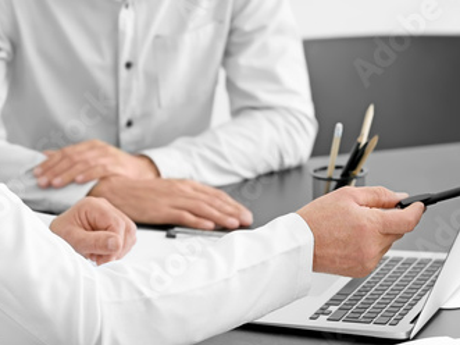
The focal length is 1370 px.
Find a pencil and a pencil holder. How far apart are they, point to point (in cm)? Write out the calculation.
Pencil: pixel (357, 146), depth: about 178.1 cm
Pencil holder: pixel (332, 181), depth: about 179.2 cm
Offset in the image plane: about 5.5 cm
Depth offset = 179.2 - 178.1 = 1.1 cm
Distance = sqrt(offset in the image plane^2 + depth offset^2) = sqrt(5.5^2 + 1.1^2) = 5.6 cm
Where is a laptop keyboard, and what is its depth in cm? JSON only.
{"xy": [382, 292], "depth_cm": 152.9}
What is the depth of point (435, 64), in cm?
253.9
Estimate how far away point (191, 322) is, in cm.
138.4
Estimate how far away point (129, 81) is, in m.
2.271
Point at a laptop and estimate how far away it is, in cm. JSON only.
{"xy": [413, 270], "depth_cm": 159.9}
